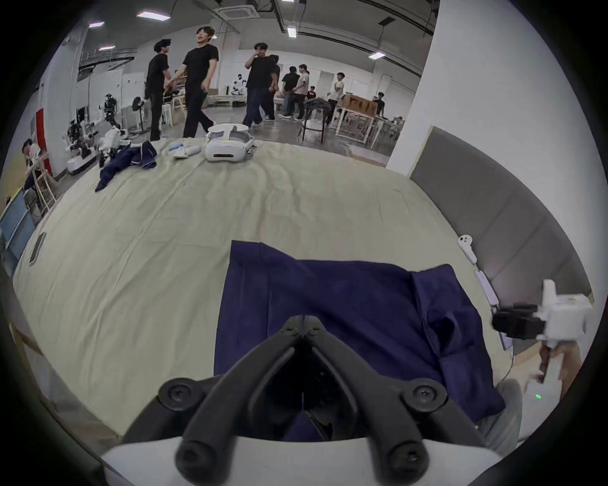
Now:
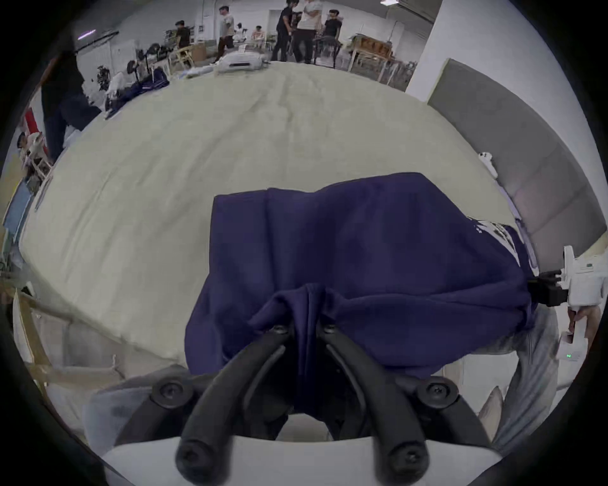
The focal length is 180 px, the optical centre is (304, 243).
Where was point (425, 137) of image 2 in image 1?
[399, 256]
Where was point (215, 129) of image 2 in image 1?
[191, 292]
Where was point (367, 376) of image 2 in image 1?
on the gripper
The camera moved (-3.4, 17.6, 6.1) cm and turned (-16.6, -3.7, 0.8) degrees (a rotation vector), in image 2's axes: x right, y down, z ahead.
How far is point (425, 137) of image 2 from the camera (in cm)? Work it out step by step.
Match in image 1: (399, 256)
Lens distortion: too large to triangulate
Depth by eye ≈ 33.0 cm
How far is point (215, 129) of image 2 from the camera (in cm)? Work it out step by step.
Match in image 1: (191, 292)
Lens distortion: too large to triangulate
Depth by eye ≈ 21.3 cm
